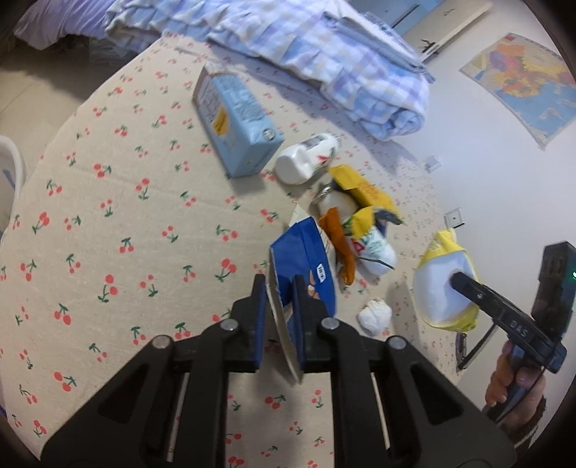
> How far is point (131, 302) from me, looking through this camera, in cm? Use a full sentence.
Relative to the camera, point (131, 302) sits at a depth of 11.1 cm.
> distance camera point (222, 240)
Use cm. Tell me briefly.
The photo places point (222, 240) at a depth of 16.5 cm.
> Say the depth of point (232, 135). Use cm. Use a full sentence.
The distance between the camera and point (232, 135) comes out to 17.0 cm.
> From point (131, 302), how far is point (97, 154), in cm? Tell me briefly.
Point (131, 302) and point (97, 154) are 12.3 cm apart.
> From point (222, 240), how far is point (232, 135), in cm? Tell me briefly.
The estimated distance from point (232, 135) to point (222, 240) is 8.7 cm.
> For this photo, is point (124, 274) or point (370, 210) closer to the camera? Use a full sentence.
From the camera's viewpoint, the closer of point (124, 274) and point (370, 210) is point (124, 274).
> Identify the one closer to the camera: point (259, 307) or point (97, 154). Use a full sentence.
Comparing point (259, 307) with point (97, 154), the nearer to the camera is point (259, 307).
